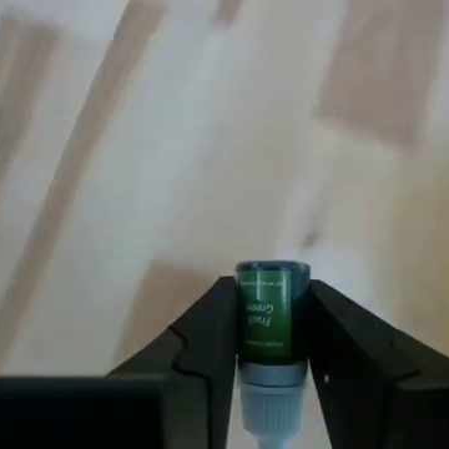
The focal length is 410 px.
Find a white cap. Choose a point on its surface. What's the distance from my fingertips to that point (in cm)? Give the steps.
Where the fingertips would meet: pixel (273, 296), depth ~ 10.9 cm
White cap: pixel (273, 384), depth ~ 9.0 cm
Forward = object depth - fingertip depth = 9.0 - 10.9 = -1.9 cm
Right of the fingertips ~ -0.2 cm
Down from the fingertips ~ 1.7 cm
Straight-line distance = sqrt(forward**2 + right**2 + down**2) = sqrt((-1.9)**2 + (-0.2)**2 + 1.7**2) = 2.6 cm
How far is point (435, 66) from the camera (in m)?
0.182
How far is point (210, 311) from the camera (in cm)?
8.3
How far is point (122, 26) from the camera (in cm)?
16.6
